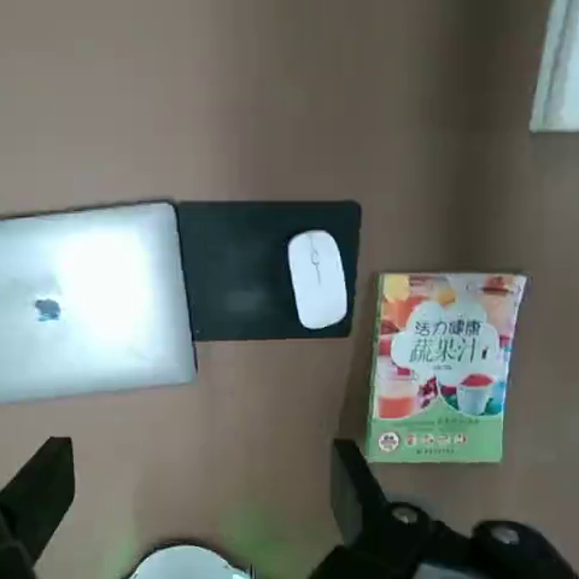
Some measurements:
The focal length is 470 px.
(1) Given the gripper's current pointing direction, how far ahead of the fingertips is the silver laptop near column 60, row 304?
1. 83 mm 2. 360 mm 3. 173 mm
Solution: 2. 360 mm
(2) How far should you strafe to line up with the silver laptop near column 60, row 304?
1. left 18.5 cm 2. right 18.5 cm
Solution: 1. left 18.5 cm
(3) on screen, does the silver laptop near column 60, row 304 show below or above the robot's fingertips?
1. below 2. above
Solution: 2. above
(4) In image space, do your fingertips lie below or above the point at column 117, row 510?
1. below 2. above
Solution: 2. above
